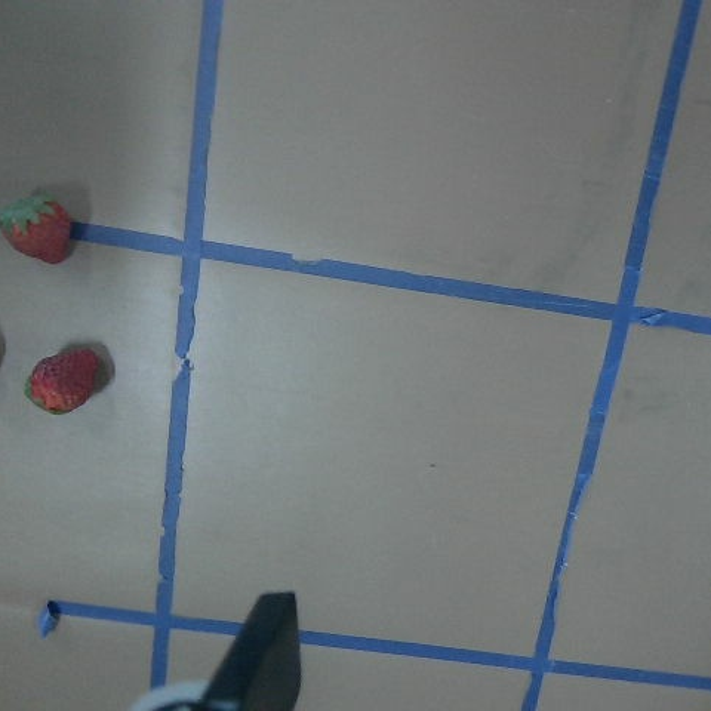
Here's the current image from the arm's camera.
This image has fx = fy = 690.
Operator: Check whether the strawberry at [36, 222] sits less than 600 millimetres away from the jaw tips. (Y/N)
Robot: Y.
